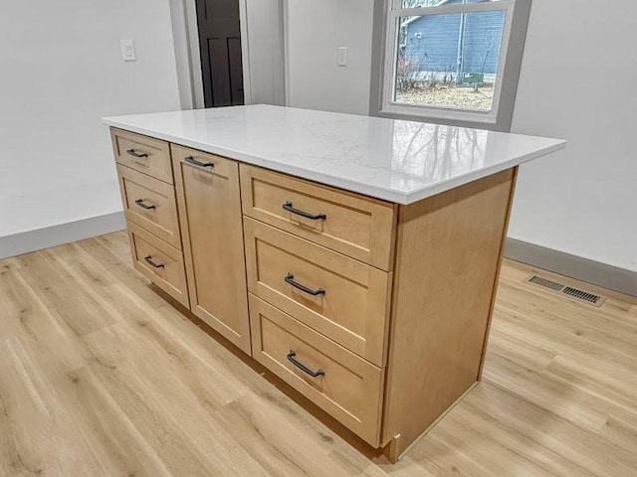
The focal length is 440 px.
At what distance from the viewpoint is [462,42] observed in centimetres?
261

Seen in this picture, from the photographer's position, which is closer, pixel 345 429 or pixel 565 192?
pixel 345 429

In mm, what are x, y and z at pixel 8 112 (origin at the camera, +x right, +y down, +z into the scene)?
(-1742, -707, 2480)

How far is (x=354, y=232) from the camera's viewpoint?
3.51 feet

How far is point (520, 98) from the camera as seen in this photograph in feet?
7.88

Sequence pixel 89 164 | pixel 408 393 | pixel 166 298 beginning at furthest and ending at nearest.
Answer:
pixel 89 164, pixel 166 298, pixel 408 393

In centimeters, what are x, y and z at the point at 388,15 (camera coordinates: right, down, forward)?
(46, -145, 287)

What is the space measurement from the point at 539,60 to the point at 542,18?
197 mm

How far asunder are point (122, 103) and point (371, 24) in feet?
5.63

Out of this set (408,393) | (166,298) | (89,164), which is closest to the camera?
(408,393)

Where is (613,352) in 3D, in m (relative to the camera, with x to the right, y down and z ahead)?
(1.22, 0.47, 1.83)

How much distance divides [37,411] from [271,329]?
84cm

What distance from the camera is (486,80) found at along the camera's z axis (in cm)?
258

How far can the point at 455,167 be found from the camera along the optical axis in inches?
42.8

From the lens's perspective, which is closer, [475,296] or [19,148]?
[475,296]

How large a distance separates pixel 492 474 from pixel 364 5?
2.76 m

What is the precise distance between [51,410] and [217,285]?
0.69 meters

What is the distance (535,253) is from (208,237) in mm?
1887

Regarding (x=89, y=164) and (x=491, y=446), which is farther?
(x=89, y=164)

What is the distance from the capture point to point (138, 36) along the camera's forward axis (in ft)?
9.36

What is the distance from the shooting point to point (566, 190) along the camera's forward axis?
2.36m

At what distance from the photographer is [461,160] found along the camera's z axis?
1.16 m

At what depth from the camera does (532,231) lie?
8.32ft
